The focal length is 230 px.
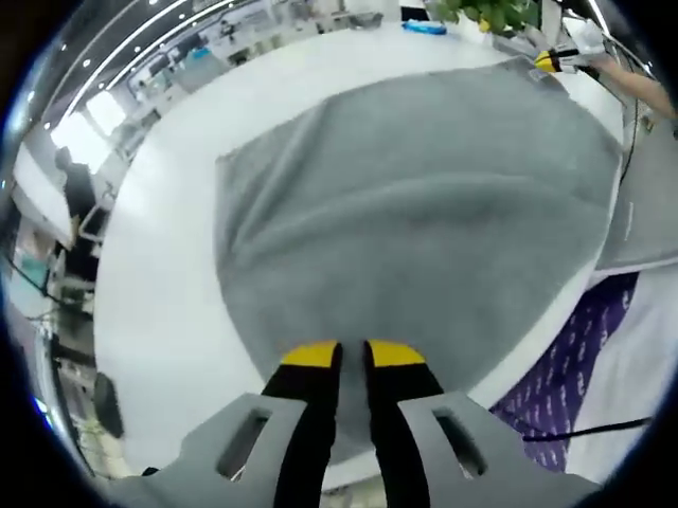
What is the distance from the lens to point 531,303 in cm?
11.1

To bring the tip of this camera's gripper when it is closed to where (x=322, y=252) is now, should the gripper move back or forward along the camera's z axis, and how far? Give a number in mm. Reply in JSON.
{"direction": "forward", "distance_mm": 38}

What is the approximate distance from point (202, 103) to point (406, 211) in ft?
2.60

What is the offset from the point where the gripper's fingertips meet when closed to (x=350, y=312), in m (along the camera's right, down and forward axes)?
(0.004, -0.009, 0.013)

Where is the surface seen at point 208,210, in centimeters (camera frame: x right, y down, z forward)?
(-16.0, -4.2, 22.1)

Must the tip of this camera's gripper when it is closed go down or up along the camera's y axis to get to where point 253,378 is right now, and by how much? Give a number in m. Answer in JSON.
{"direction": "down", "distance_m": 0.042}

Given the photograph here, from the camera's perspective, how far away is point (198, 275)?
0.18 meters

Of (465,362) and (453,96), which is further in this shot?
(453,96)

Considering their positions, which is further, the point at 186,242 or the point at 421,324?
the point at 186,242

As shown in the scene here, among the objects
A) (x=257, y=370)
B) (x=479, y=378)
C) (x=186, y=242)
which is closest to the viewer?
(x=479, y=378)

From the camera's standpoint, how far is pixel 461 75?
0.908 ft

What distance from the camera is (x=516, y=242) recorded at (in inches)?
5.23

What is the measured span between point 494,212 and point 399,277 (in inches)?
3.68

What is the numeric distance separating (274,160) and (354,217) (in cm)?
12.9

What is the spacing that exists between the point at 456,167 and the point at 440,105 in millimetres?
124

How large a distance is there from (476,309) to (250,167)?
26.3 cm

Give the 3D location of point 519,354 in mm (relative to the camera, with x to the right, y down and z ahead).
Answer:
(112, 70, 102)

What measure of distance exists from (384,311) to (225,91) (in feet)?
2.52

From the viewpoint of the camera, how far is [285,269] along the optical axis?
16.2cm

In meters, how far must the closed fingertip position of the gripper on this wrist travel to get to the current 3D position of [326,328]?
0.01

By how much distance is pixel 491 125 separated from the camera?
0.652 ft

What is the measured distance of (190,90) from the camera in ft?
2.89

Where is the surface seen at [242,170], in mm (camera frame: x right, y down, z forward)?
(-127, -91, 239)

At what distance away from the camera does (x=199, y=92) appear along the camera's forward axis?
0.68 meters

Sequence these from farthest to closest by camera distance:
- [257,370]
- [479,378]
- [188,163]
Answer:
[188,163] > [257,370] > [479,378]

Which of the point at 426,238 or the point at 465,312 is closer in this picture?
the point at 465,312

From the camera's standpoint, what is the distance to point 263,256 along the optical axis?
172 millimetres
